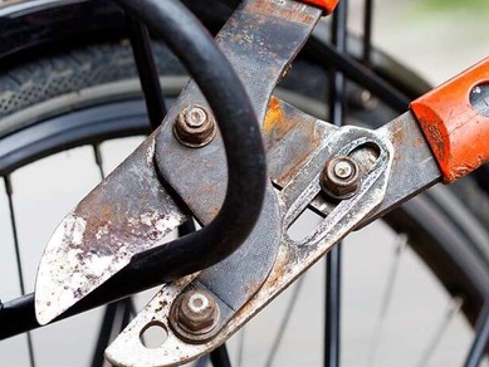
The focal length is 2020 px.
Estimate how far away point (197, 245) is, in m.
0.77
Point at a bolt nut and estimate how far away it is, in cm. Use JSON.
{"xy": [194, 314], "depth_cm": 82.3}
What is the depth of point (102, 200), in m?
0.83
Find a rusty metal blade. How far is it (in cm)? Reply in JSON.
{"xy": [106, 234], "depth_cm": 82.2}
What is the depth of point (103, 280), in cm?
81.2
